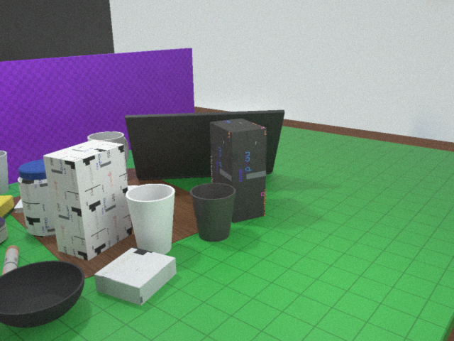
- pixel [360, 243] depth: 71 centimetres.
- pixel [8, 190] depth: 96 centimetres.
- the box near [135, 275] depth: 58 centimetres.
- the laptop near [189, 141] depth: 92 centimetres.
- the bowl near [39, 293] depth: 58 centimetres.
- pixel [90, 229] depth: 66 centimetres.
